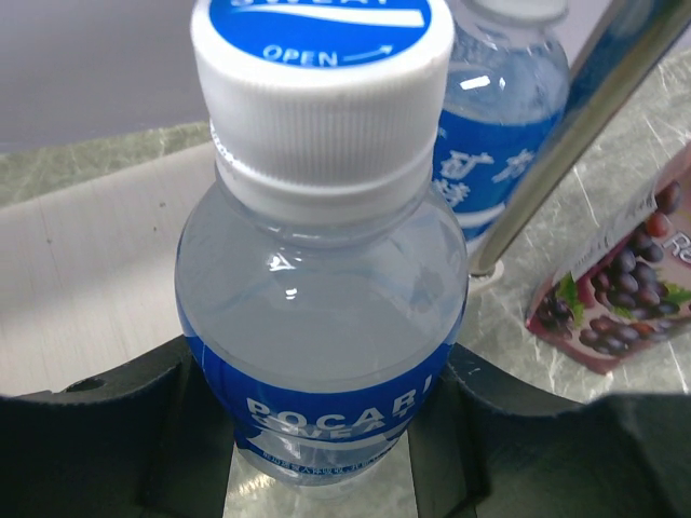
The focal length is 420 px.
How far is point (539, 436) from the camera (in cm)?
4.5
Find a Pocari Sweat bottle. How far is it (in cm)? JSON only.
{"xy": [322, 269], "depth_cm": 7.0}
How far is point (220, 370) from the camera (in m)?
0.079
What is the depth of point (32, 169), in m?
0.383
